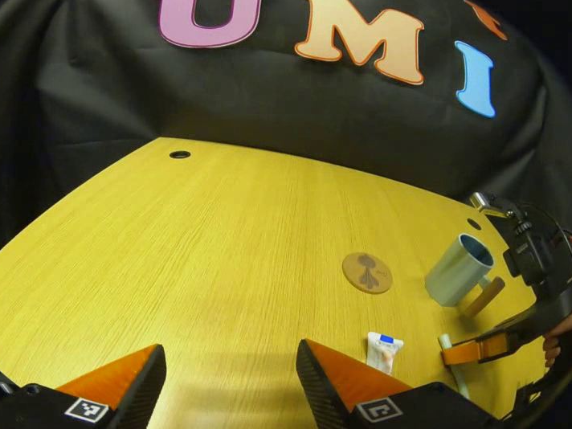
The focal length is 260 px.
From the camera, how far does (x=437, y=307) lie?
329mm

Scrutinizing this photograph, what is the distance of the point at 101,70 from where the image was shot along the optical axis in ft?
1.521

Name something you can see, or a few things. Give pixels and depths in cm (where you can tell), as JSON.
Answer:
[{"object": "toothpaste", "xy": [383, 350], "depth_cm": 23.9}, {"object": "desktop", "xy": [218, 268], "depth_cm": 31.1}, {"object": "pale toothbrush", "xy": [462, 387]}, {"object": "coaster", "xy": [367, 272], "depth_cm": 36.3}, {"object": "cup", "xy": [457, 270]}]

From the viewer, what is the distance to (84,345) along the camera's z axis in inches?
6.49

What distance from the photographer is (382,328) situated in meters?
0.281

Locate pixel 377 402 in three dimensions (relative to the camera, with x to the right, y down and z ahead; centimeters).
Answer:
(4.0, 7.6, 6.8)

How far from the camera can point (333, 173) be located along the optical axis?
687 millimetres

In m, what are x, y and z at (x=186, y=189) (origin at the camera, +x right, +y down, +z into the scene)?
(-0.186, -0.058, 0.463)

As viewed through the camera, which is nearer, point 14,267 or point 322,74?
point 14,267

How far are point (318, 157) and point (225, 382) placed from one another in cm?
66.4

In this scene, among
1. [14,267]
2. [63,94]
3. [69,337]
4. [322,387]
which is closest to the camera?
[322,387]

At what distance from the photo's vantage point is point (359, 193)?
0.608 m

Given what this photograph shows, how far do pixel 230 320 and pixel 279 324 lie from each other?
55mm

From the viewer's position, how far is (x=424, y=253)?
44.8cm

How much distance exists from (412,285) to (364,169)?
465 millimetres

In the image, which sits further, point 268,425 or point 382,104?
point 382,104

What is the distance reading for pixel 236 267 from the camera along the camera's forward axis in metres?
0.320

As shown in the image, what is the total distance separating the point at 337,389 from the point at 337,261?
0.296 m
